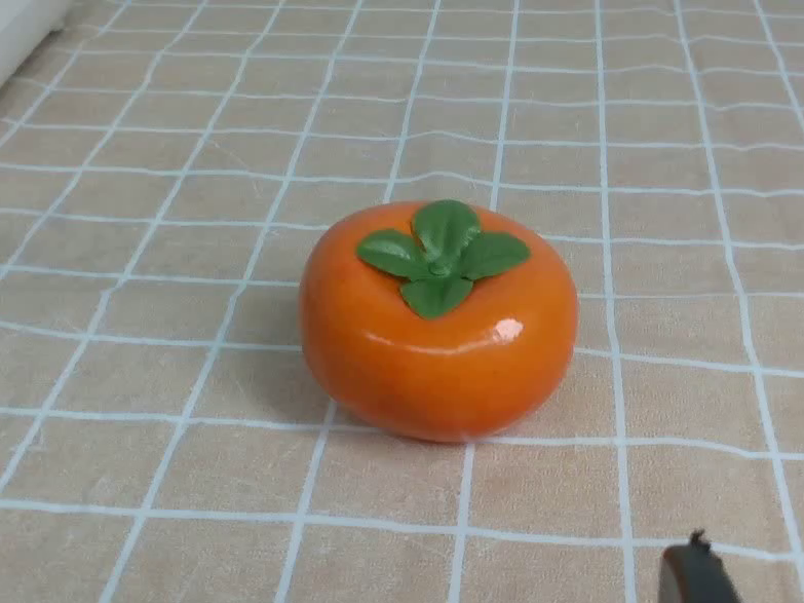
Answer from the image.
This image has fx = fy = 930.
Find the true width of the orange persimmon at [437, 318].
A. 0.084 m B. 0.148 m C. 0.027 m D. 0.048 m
A
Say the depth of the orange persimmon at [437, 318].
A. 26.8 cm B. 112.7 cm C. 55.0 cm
A
